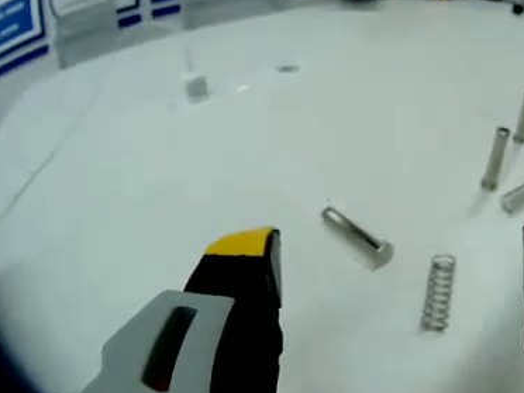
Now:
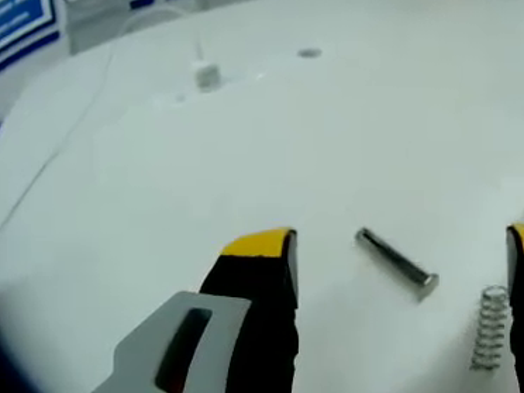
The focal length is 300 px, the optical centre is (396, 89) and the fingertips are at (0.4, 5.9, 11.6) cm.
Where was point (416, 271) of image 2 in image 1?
[373, 240]
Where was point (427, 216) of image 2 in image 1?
[387, 199]
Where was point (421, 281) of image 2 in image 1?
[376, 247]
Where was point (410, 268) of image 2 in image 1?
[368, 237]
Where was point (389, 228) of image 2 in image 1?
[353, 209]
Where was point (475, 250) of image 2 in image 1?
[432, 226]
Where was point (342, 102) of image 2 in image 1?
[318, 109]
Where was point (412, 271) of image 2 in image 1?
[369, 239]
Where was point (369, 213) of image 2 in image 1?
[339, 198]
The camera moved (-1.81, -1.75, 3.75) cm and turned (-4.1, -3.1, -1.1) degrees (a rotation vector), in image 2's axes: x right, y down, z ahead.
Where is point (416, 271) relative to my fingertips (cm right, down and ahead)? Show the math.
Match in image 1: (373, 240)
Lens distortion: too large to triangulate
Depth ≈ 14.5 cm
Right of the camera ≈ 1.1 cm
Down from the camera ≈ 10.1 cm
Offset = (right, down, depth) − fingertips = (1.1, 10.1, 14.5) − (0.4, 5.9, 11.6) = (0.7, 4.2, 2.9) cm
Would closing now pinch that exact spot? no
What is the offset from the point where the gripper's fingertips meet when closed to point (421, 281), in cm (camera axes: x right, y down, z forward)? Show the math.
Match in image 1: (376, 247)
Lens distortion: too large to triangulate
Depth ≈ 13.9 cm
Right of the camera ≈ 1.4 cm
Down from the camera ≈ 10.4 cm
Offset = (right, down, depth) − fingertips = (1.4, 10.4, 13.9) − (0.4, 5.9, 11.6) = (1.0, 4.5, 2.3) cm
Would closing now pinch that exact spot? no
